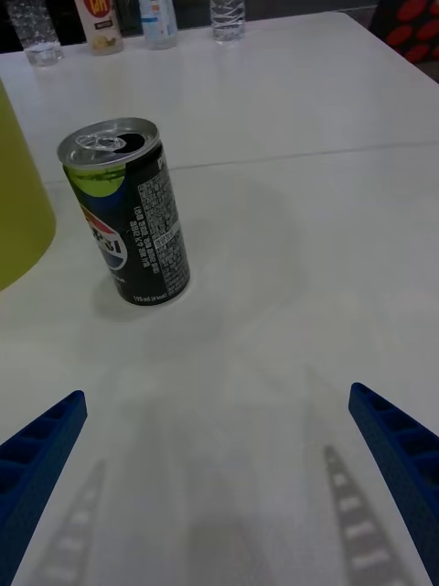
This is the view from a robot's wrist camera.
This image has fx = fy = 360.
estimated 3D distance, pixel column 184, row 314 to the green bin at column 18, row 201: 15 cm
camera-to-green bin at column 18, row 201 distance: 26 cm
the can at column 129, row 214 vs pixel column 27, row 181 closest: the can at column 129, row 214
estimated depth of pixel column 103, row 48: 67 cm
